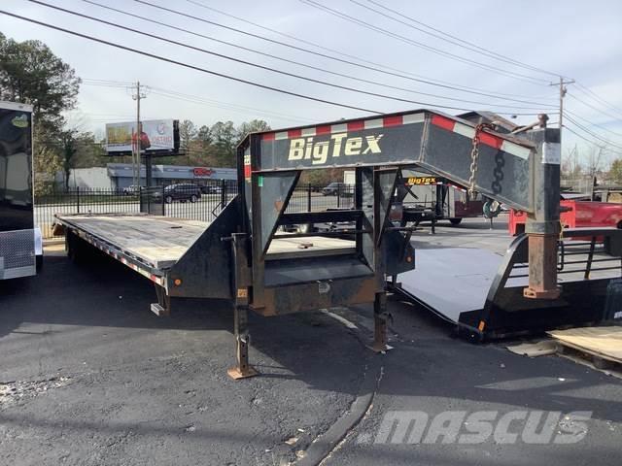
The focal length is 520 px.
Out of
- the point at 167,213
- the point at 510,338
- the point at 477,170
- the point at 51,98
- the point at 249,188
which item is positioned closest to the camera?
the point at 477,170

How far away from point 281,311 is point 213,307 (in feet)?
10.1

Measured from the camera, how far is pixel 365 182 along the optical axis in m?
5.68

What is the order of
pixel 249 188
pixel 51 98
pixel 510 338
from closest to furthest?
pixel 249 188 → pixel 510 338 → pixel 51 98

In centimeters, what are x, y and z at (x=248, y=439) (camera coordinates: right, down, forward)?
(-45, 149, 375)

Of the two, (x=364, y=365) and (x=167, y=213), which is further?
(x=167, y=213)

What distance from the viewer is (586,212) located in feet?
51.6

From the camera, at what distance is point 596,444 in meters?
3.63

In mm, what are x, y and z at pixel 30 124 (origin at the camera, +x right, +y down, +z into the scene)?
(-4315, -1668, 8023)

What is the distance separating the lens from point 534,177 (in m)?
3.39

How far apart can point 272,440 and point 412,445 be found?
3.26ft

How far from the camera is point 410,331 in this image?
21.6 ft

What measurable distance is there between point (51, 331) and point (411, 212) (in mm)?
11722

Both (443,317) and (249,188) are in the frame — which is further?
(443,317)

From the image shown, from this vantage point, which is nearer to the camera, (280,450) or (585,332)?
(280,450)

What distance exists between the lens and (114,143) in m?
70.9

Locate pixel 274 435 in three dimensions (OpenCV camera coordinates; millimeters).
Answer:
(-267, 1487, 3826)

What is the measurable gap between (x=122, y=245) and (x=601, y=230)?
5802mm

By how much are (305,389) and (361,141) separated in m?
2.25

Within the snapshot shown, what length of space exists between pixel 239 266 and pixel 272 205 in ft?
2.11

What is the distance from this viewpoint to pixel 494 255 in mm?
9305

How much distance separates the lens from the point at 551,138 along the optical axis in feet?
11.0

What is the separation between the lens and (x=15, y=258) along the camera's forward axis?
787cm
